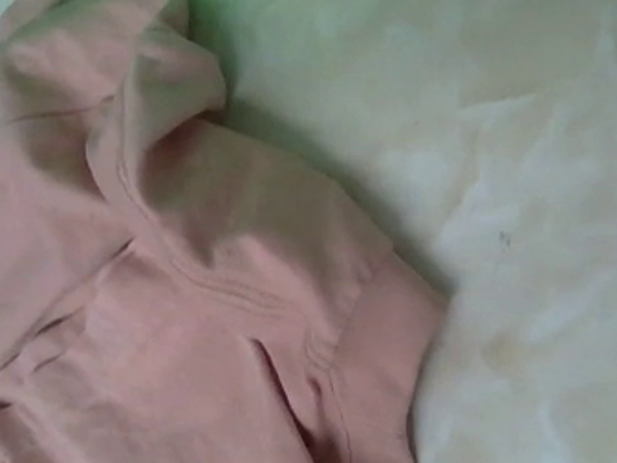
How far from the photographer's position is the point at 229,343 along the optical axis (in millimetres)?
254

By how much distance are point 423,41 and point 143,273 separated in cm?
12.8

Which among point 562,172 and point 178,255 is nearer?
point 562,172

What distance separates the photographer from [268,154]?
8.98 inches

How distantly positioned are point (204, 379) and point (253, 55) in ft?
0.377

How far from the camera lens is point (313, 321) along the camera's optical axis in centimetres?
20.3

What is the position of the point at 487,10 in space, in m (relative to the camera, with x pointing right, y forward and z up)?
(0.049, 0.196, 0.060)

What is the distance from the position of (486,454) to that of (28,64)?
202 mm

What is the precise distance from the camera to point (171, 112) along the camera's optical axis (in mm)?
220

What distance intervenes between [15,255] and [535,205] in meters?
0.212

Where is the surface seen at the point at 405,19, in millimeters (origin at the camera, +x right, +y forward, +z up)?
(29, 212, 61)

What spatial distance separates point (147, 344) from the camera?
279 mm

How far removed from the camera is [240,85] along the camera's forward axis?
251 mm

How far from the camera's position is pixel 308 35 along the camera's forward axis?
23.3cm

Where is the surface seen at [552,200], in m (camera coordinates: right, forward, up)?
(0.064, 0.185, 0.008)

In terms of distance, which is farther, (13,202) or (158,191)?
(13,202)

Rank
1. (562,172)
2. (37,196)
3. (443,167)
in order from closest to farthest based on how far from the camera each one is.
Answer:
(562,172) < (443,167) < (37,196)

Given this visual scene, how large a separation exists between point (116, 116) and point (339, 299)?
0.299 feet

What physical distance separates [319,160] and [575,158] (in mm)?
82

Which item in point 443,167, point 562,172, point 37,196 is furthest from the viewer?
point 37,196

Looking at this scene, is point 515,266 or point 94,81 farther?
point 94,81

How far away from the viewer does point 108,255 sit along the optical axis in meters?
0.277

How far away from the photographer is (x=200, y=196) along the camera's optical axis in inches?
8.38
